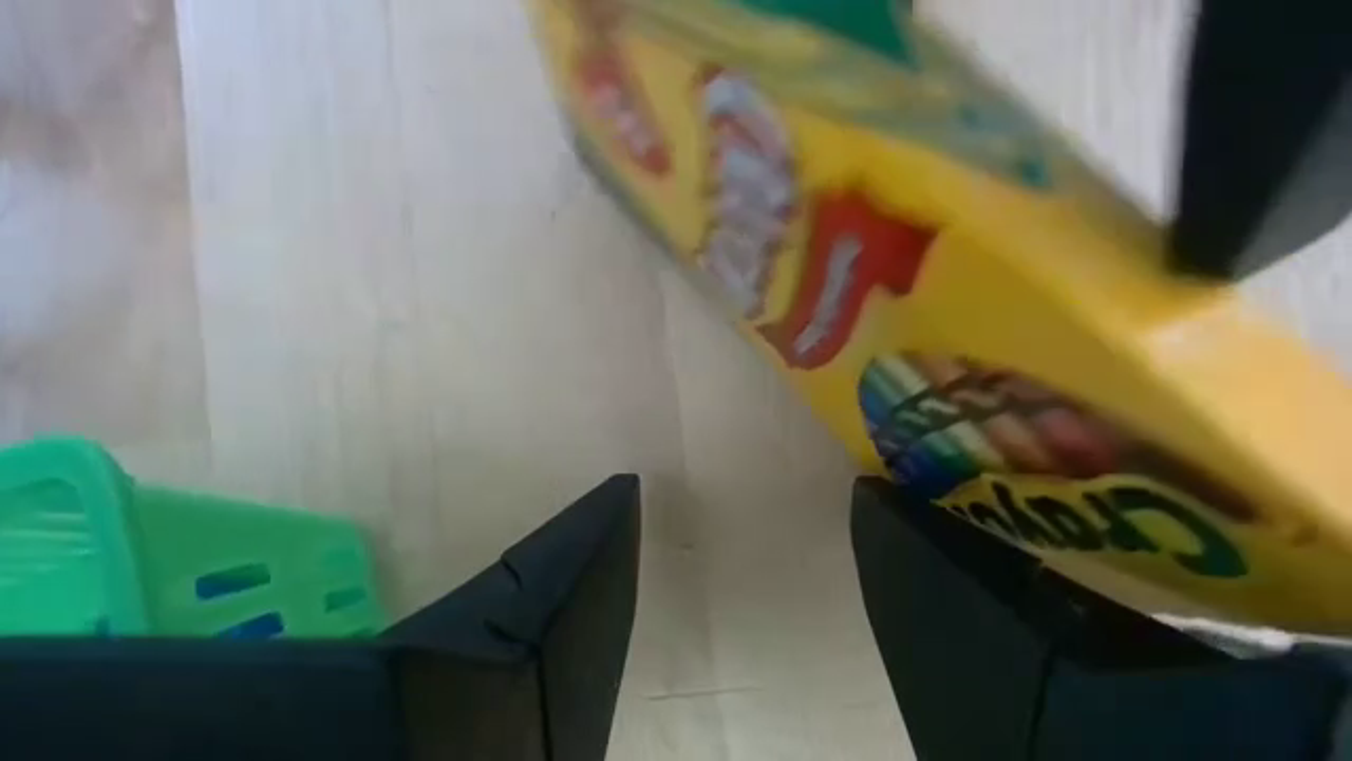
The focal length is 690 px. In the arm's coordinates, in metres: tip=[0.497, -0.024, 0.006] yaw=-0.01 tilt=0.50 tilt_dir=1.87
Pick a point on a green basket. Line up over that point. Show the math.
Green basket: pixel (134, 559)
Spot straight below the gripper: (748, 504)
Offset right in the picture ~ -0.062 m
Offset up in the picture ~ -0.005 m
Picture right, in the arm's axes = (cos(yaw), sin(yaw)) = (cos(-0.01), sin(-0.01)) = (1.000, -0.010)
Picture up, in the arm's axes = (-sin(yaw), cos(yaw)) = (0.010, 1.000)
Move = offset right * picture right + offset up * picture up = -0.062 * (1.000, -0.010) + (-0.005) * (0.010, 1.000) = (-0.062, -0.004) m
Target = tip + move = (0.497, -0.024) + (-0.062, -0.004) = (0.435, -0.028) m
Length of the move = sqrt((-0.062)**2 + (-0.004)**2) = 0.062 m
Lined up already (within 0.02 m)? 0.062 >= 0.02, so no
